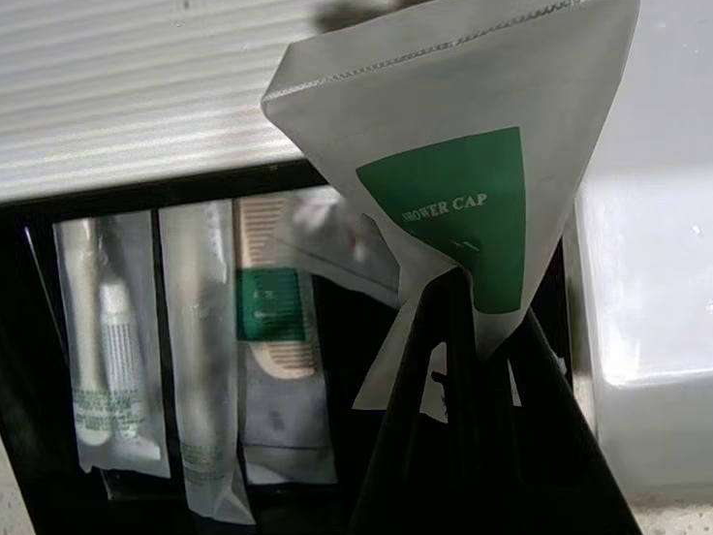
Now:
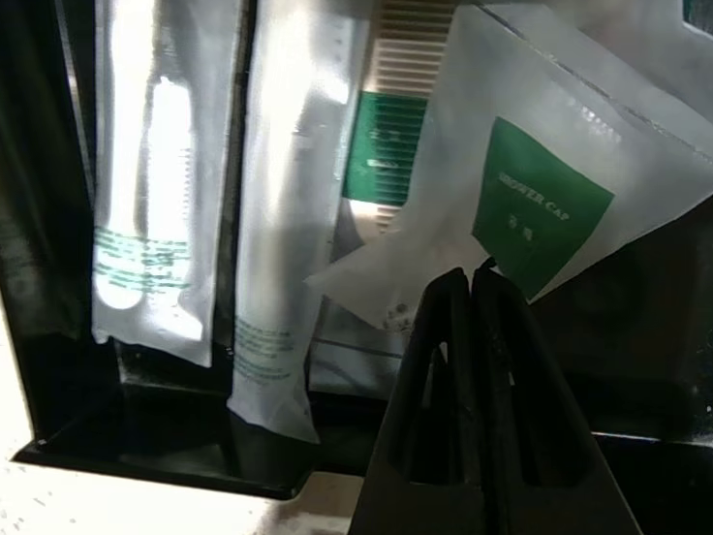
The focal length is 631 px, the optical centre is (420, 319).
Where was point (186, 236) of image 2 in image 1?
[136, 385]
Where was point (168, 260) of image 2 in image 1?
[126, 404]
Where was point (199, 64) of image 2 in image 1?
[127, 266]
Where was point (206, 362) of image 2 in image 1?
[167, 475]
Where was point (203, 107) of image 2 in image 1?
[136, 294]
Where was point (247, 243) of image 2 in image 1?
[179, 385]
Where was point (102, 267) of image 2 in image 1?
[80, 417]
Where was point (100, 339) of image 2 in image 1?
[86, 470]
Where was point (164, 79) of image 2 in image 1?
[105, 281]
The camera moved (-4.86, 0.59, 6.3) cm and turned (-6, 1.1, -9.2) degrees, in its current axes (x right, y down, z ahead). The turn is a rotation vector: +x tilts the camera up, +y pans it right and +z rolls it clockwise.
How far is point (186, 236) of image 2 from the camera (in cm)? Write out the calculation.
Same point in image 1: (136, 385)
Lens distortion: small
Corrected for the turn = (136, 385) rotated by (6, -1.1, 9.2) degrees = (120, 272)
Parallax in x = 120 - 186 = -66 px
Pixels from centre = 120 - 420 = -300 px
Depth = (focal length * move right - pixels from centre * move ahead) / parallax = (631 * (-4.86) - (-300) * 6.3) / (-66) = (-3066.66 - (-1890)) / (-66) = -1176.66 / (-66) = 17.8 cm
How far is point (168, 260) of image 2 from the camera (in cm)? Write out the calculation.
Same point in image 1: (126, 404)
Lens distortion: small
Corrected for the turn = (126, 404) rotated by (6, -1.1, 9.2) degrees = (108, 289)
Parallax in x = 108 - 168 = -60 px
Pixels from centre = 108 - 420 = -312 px
Depth = (focal length * move right - pixels from centre * move ahead) / parallax = (631 * (-4.86) - (-312) * 6.3) / (-60) = (-3066.66 - (-1965.6)) / (-60) = -1101.06 / (-60) = 18.4 cm
